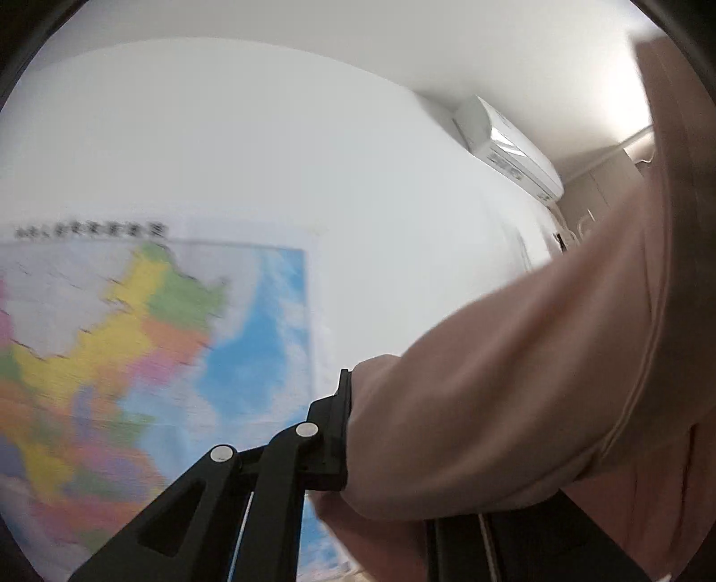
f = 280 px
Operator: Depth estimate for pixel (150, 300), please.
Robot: 300 mm.
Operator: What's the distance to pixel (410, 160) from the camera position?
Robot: 613 mm.
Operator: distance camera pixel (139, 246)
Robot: 299 mm.
